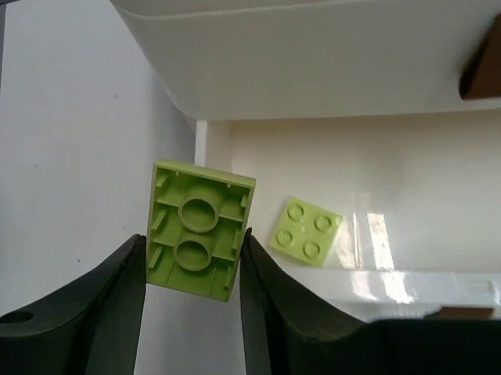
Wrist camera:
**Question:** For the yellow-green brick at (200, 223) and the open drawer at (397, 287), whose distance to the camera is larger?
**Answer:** the open drawer

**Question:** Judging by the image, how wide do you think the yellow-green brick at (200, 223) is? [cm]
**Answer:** 3.2 centimetres

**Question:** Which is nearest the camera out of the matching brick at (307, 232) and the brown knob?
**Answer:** the brown knob

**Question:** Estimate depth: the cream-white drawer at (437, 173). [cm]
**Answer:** 23.0 centimetres

